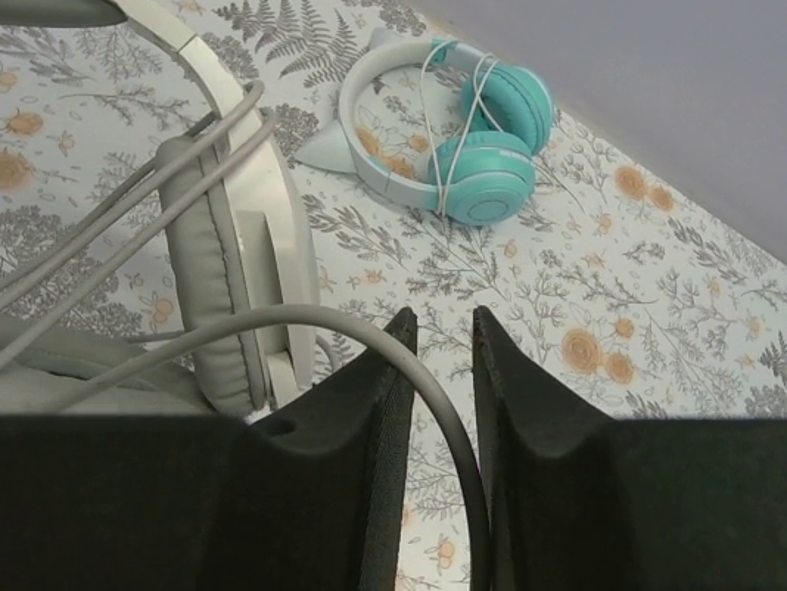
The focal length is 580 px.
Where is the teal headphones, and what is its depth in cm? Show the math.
Location: (482, 174)
Endpoints: (342, 87), (531, 163)
Span in the image = sqrt((531 - 342)**2 + (163 - 87)**2) = 204 px
Actual span ~ 17.0 cm
Distance from the camera = focal length * actual span / span in the image = 580 * 17.0 / 204 = 48.3 cm
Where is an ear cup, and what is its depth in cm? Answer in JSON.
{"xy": [201, 236], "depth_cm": 19.9}
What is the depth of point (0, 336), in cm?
19.2
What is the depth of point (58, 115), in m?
0.41
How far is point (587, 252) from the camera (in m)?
0.55
